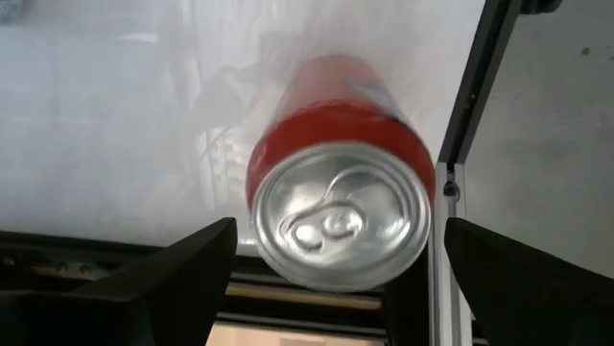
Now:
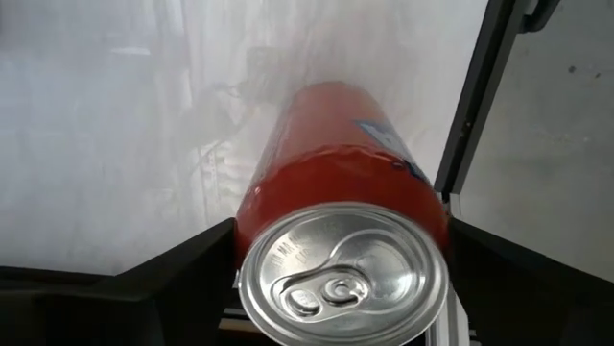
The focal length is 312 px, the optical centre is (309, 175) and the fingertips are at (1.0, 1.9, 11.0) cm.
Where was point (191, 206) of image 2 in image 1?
[201, 192]
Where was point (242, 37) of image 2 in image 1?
[255, 18]
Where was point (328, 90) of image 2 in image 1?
[330, 60]
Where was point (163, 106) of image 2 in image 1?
[173, 91]
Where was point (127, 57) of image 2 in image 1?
[137, 44]
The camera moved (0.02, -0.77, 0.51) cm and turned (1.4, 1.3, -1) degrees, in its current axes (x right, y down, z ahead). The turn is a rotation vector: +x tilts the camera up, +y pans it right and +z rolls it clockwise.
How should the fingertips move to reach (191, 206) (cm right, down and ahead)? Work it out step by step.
Match in image 1: (201, 192)
Lens distortion: small
Corrected for the turn = (201, 192) rotated by (-1.4, -1.3, 1) degrees = (192, 198)
Disparity in y = 198 − 206 = -8 px, too small to triangulate
Estimated depth ≈ 22.6 cm
Right of the camera = (x − centre x) × depth ÷ focal length = (191 − 309) × 22.6 ÷ 312 = -8.5 cm
Down from the camera = (y − centre y) × depth ÷ focal length = (206 − 175) × 22.6 ÷ 312 = 2.2 cm
From the fingertips = (right, down, depth) − fingertips = (-8.5, 2.2, 22.6) − (1.0, 1.9, 11.0) = (-9.5, 0.3, 11.6) cm
Between the fingers? no
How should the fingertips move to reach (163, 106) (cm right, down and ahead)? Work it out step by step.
Match in image 1: (173, 91)
Lens distortion: small
Corrected for the turn = (173, 91) rotated by (-1.4, -1.3, 1) degrees = (167, 96)
Disparity in y = 96 − 106 = -10 px
Pixels from centre = 96 − 175 = -79 px
Depth = (focal length × move down − pixels from centre × move ahead) ÷ disparity = (312 × (-0.77) − (-79) × 0.51) ÷ (-10) = (-240.24 − (-40.29)) ÷ (-10) = -199.95 ÷ (-10) = 20.0 cm
Right of the camera ≈ -9.5 cm
Down from the camera ≈ -4.5 cm
From the fingertips = (right, down, depth) − fingertips = (-9.5, -4.5, 20.0) − (1.0, 1.9, 11.0) = (-10.5, -6.4, 9.0) cm
Between the fingers? no
